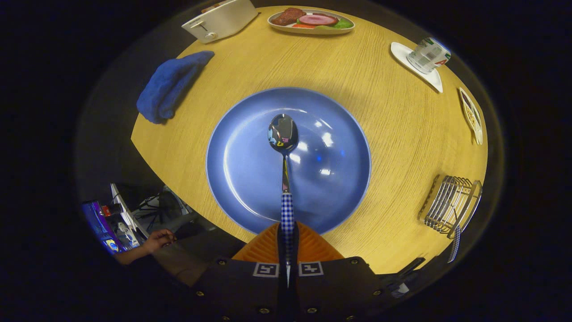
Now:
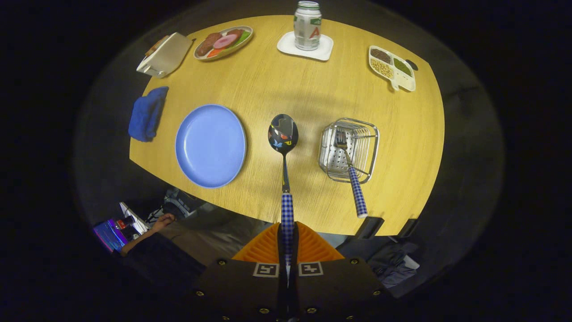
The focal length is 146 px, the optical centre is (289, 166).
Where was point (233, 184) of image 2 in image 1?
hidden
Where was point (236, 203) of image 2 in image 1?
hidden
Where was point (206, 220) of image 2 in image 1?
[224, 253]
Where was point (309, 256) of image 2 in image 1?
on the gripper
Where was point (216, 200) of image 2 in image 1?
hidden
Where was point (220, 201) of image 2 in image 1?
hidden
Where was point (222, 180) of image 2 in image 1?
hidden
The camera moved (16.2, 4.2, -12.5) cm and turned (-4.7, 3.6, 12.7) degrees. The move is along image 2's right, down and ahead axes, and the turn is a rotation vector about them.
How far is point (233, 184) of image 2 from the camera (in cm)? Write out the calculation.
Same point in image 1: hidden, so can't triangulate
Estimated depth ≈ 31.6 cm
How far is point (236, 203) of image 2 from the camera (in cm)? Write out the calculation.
Same point in image 1: hidden, so can't triangulate
Estimated depth ≈ 32.5 cm
